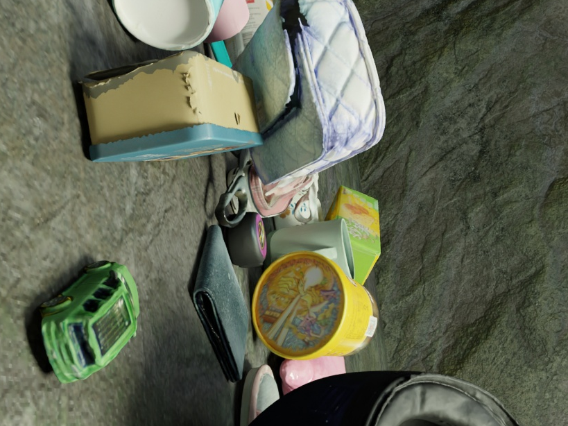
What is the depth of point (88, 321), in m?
0.335
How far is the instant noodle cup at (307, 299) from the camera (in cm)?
72.7
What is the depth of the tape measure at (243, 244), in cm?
66.5
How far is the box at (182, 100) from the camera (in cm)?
46.1
